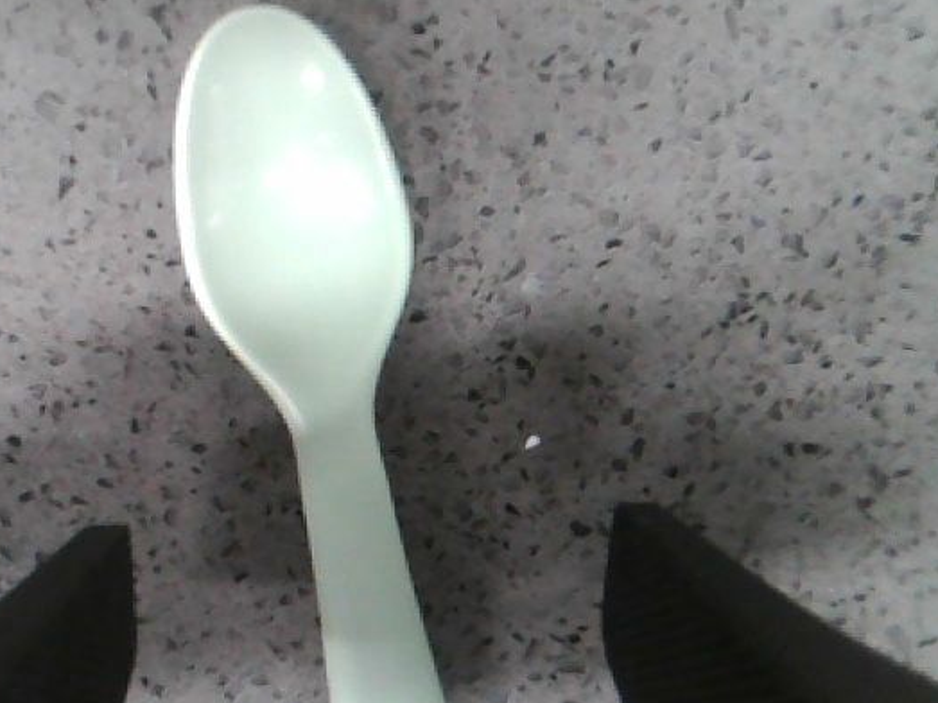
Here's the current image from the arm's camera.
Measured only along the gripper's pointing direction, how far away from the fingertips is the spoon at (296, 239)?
27 mm in the pointing direction.

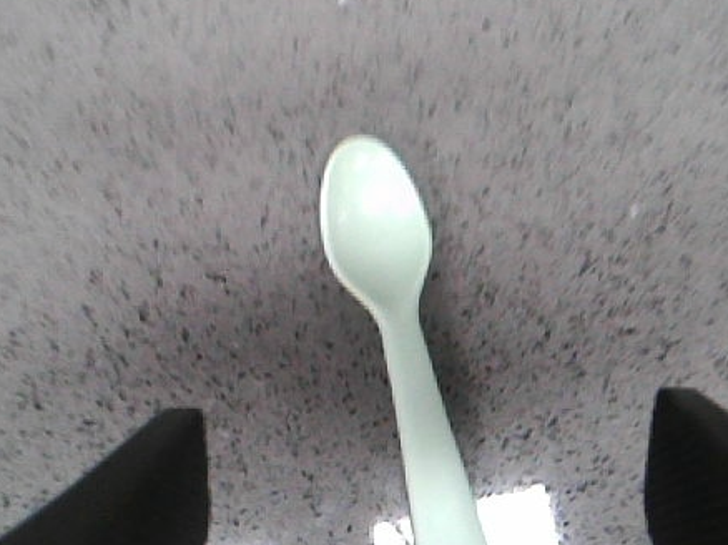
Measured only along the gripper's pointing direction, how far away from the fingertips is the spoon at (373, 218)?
140 mm in the pointing direction.

